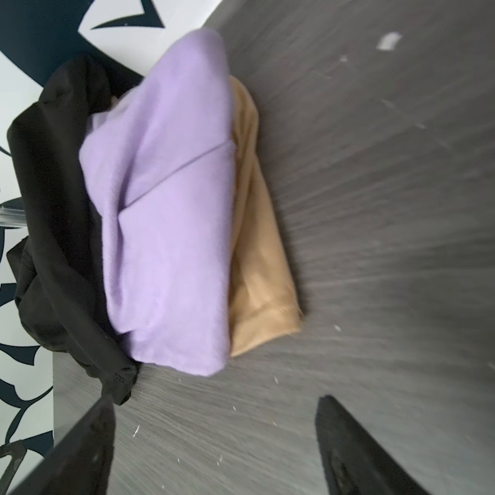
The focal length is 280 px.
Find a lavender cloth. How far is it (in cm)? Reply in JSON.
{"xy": [157, 159], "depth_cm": 16.4}
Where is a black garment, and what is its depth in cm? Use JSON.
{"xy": [58, 259], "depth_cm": 23.6}
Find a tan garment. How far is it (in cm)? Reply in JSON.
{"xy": [264, 303], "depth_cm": 15.5}
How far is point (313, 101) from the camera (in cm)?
14.8
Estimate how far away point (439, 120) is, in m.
0.107
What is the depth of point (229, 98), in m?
0.144
